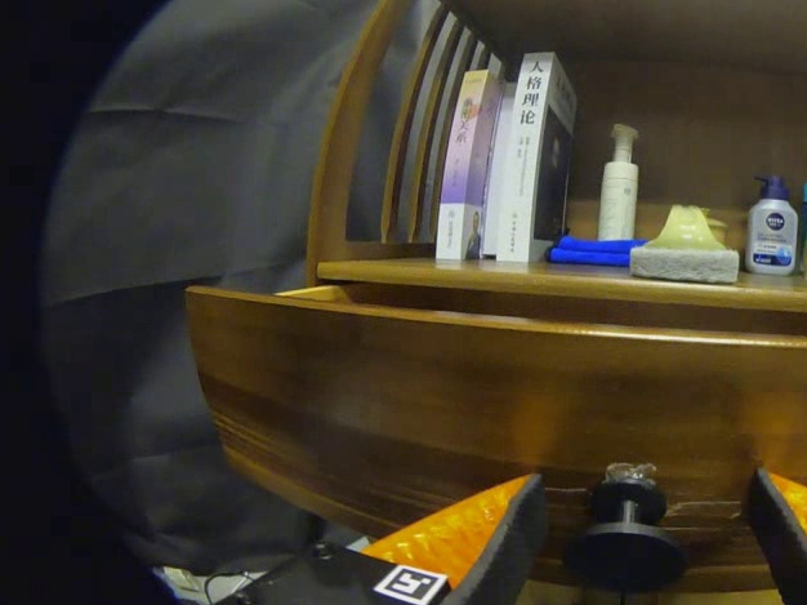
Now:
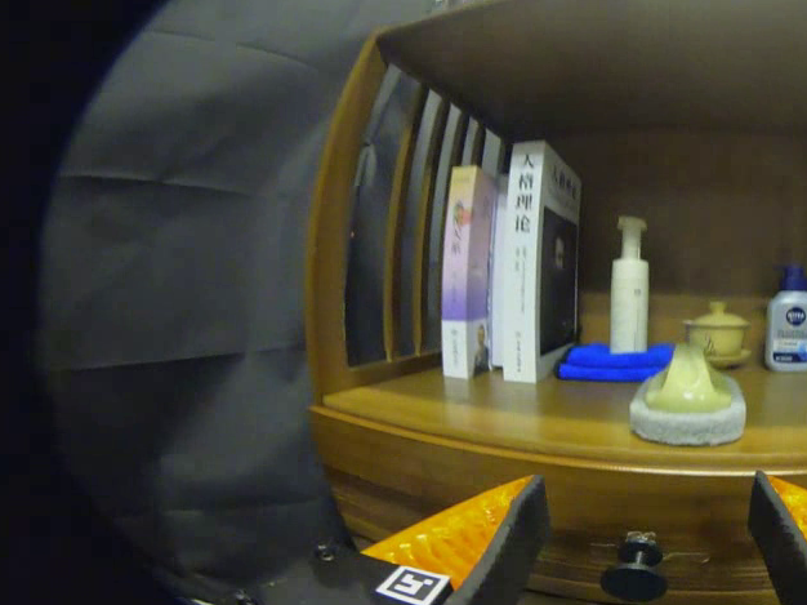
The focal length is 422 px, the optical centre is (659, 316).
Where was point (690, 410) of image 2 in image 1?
[689, 248]
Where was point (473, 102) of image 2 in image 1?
[485, 25]
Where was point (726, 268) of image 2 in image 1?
[708, 185]
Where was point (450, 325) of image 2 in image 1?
[448, 208]
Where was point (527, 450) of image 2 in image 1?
[529, 286]
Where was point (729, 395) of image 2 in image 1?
[719, 245]
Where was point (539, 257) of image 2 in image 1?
[540, 149]
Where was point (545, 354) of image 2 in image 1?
[538, 239]
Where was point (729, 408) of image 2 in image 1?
[725, 251]
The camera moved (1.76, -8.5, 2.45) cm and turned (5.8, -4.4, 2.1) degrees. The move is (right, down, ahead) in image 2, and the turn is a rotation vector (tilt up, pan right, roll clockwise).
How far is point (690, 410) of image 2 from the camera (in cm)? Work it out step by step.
Same point in image 1: (689, 248)
Lens distortion: too large to triangulate
Depth ≈ 24.3 cm
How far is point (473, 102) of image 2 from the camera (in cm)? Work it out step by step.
Same point in image 1: (485, 25)
Lens distortion: too large to triangulate
Depth ≈ 42.5 cm
